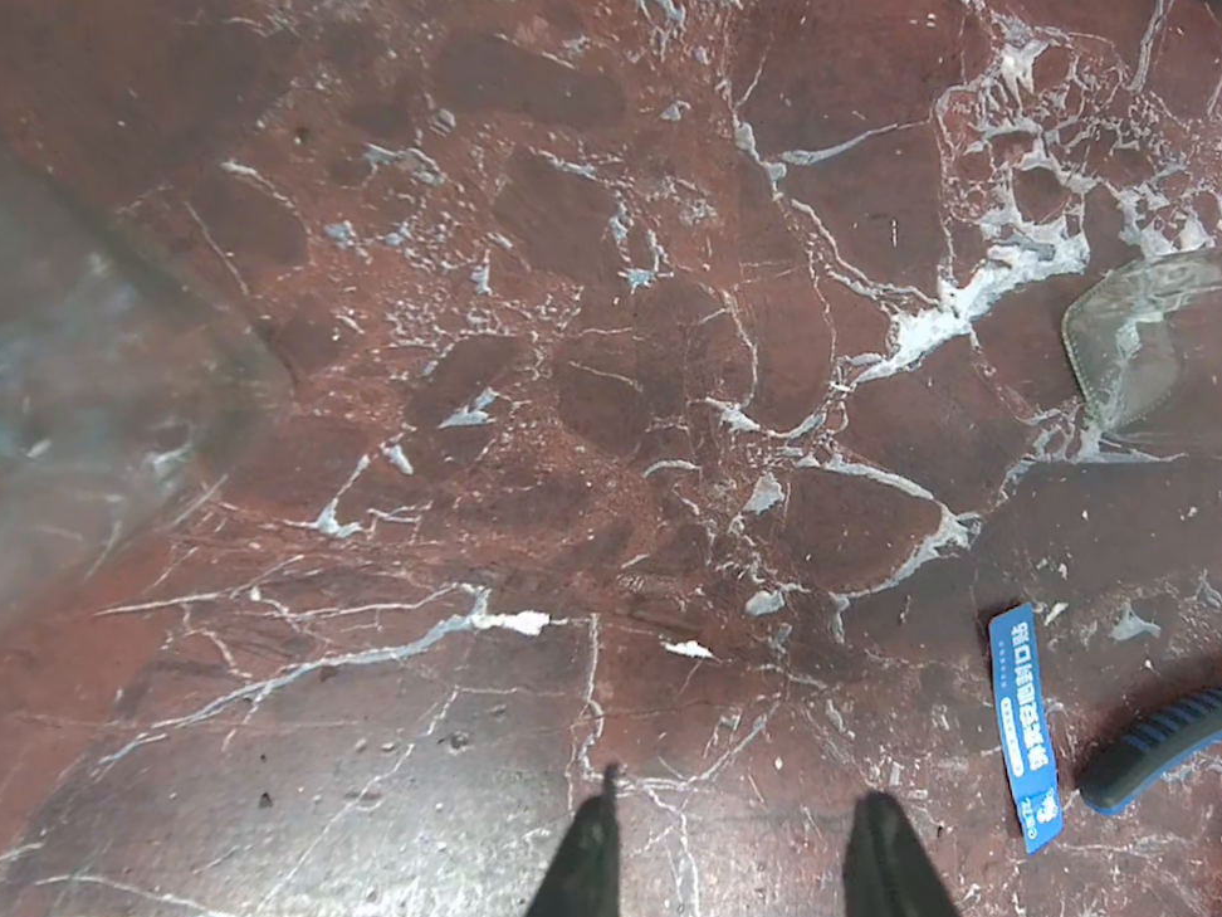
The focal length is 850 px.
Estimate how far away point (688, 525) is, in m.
0.258
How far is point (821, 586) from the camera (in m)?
0.275
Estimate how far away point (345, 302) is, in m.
0.224
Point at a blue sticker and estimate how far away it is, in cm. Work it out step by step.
Pixel: (1027, 742)
Opposite edges: (1008, 610), (1041, 847)
Apparent size = √((1041 − 1008)² + (847 − 610)²) = 239 px
True size ≈ 8.1 cm
Distance from the camera = focal length × true size ÷ apparent size = 850 × 8.1 ÷ 239 = 28.8 cm
